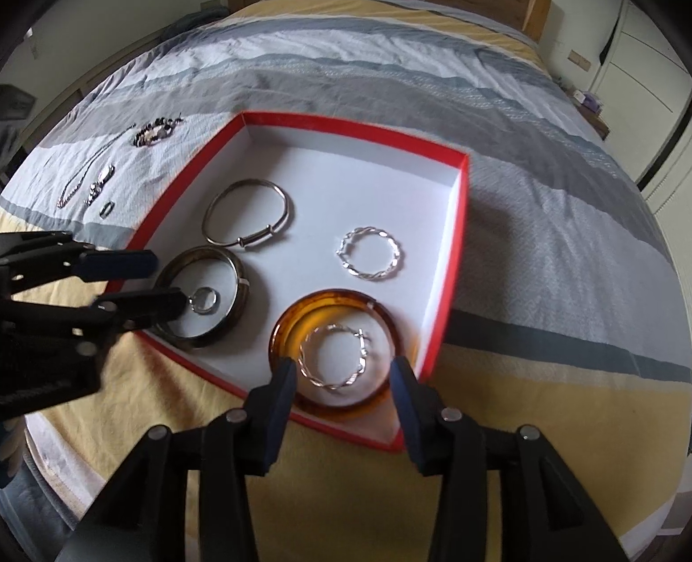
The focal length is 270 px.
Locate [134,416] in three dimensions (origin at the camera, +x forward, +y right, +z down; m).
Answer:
(0.120, -0.136, 0.085)

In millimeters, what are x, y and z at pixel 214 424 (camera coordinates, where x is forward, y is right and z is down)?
(68, -40, 43)

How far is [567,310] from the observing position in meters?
0.17

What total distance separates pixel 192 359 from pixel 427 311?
15.0 centimetres

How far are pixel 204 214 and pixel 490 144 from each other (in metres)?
0.31

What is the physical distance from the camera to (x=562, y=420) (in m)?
0.13

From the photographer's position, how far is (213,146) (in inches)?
7.73

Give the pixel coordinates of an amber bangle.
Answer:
(334,300)

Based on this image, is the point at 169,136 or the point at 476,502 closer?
the point at 476,502

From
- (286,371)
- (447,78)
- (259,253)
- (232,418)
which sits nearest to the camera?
(232,418)

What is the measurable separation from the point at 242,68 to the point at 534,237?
20.26 inches

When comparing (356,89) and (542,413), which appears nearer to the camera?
(542,413)

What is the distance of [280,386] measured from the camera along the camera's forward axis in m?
0.09

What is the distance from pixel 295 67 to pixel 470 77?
33.2 cm

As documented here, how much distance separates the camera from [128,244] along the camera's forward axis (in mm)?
146

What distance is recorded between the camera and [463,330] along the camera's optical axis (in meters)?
0.16

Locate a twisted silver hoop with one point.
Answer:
[364, 353]

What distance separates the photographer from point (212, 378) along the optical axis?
0.393 feet

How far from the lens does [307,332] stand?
0.16 metres
